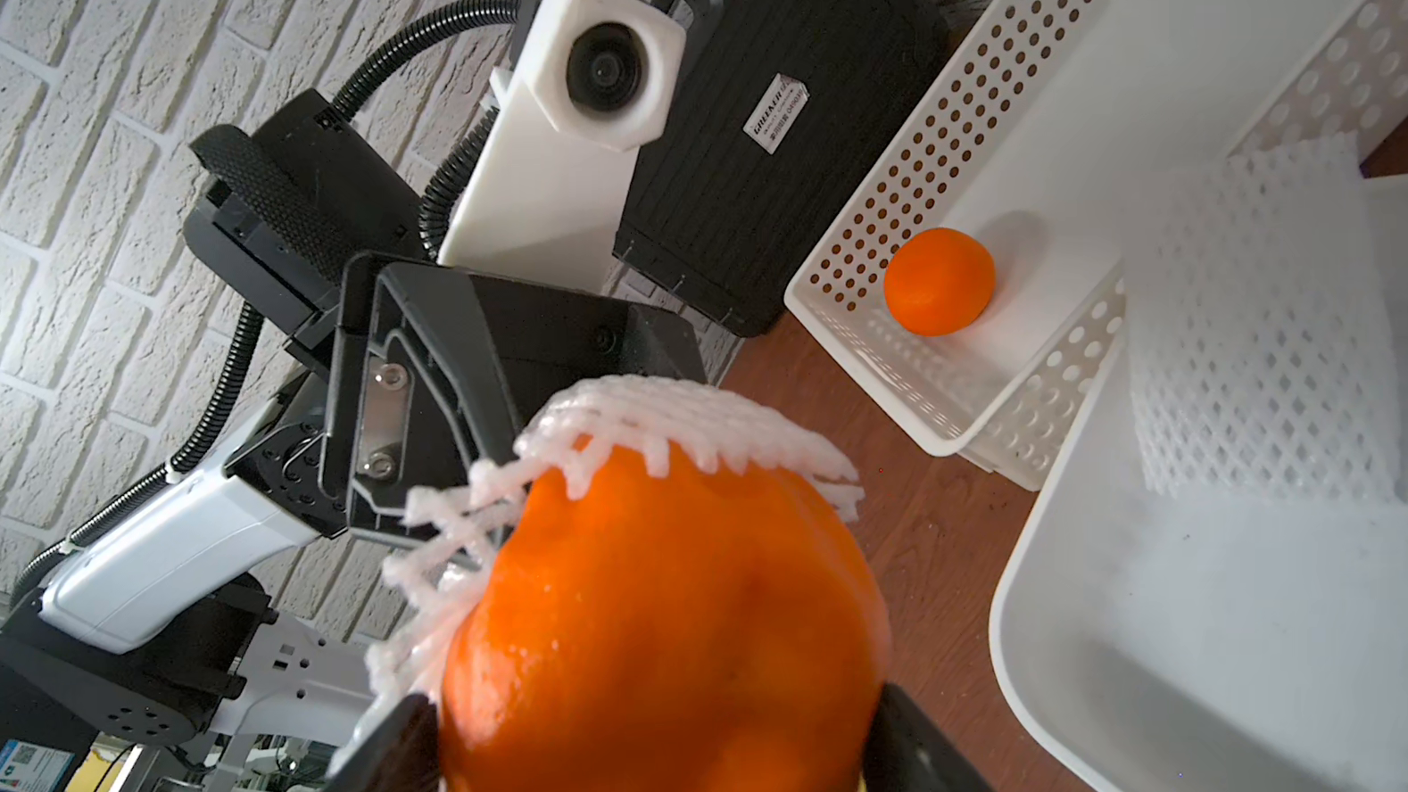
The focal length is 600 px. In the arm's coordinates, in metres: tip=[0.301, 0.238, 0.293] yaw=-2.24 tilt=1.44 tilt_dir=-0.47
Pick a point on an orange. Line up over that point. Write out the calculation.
Orange: pixel (662, 672)
Spot straight below the gripper: (658, 725)
Error right in the picture ≈ 0.020 m
Error up in the picture ≈ -0.004 m
Picture right, in the arm's axes = (cos(yaw), sin(yaw)) = (cos(-2.24), sin(-2.24)) = (-0.620, -0.784)
Picture up, in the arm's axes = (-sin(yaw), cos(yaw)) = (0.784, -0.620)
Move = error right × picture right + error up × picture up = 0.020 × (-0.620, -0.784) + (-0.004) × (0.784, -0.620) = (-0.016, -0.013) m
Goal = tip + move = (0.301, 0.238) + (-0.016, -0.013) = (0.285, 0.225) m
Distance to move = √((-0.016)² + (-0.013)²) = 0.021 m
Lined up before moving (within 0.02 m)? 0.021 ≥ 0.02, so no
